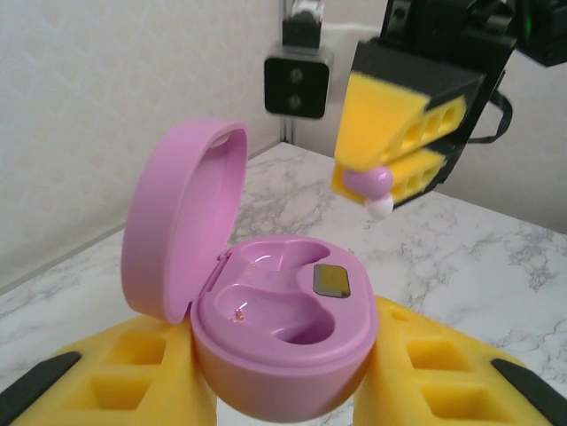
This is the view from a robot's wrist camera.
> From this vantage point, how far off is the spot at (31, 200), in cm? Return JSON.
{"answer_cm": 50.8}
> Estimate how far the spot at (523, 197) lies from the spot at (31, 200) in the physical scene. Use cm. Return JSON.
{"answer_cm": 86.9}
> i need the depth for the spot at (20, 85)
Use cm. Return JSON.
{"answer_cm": 44.5}
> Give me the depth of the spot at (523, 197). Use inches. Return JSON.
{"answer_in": 26.9}
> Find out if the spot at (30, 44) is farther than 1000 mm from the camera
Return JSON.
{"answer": false}
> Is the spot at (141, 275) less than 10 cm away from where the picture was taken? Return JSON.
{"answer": true}
